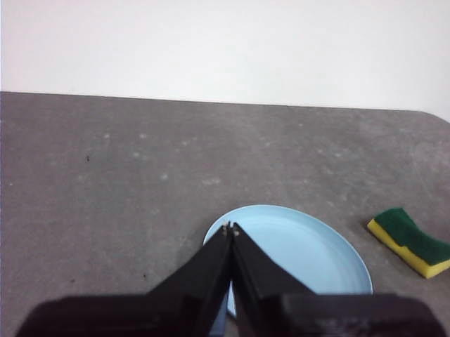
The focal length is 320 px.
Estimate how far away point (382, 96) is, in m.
0.97
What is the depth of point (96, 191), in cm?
47.0
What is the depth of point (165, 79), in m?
0.77
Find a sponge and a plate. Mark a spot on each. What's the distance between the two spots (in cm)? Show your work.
Sponge: pixel (411, 241), depth ≈ 44.3 cm
Plate: pixel (302, 246), depth ≈ 43.6 cm
Difference across the image ≈ 15.1 cm
Depth difference = 44.3 - 43.6 = 0.7 cm
Distance = √(difference across the image² + depth difference²) = √(15.1² + 0.7²) = 15.1 cm
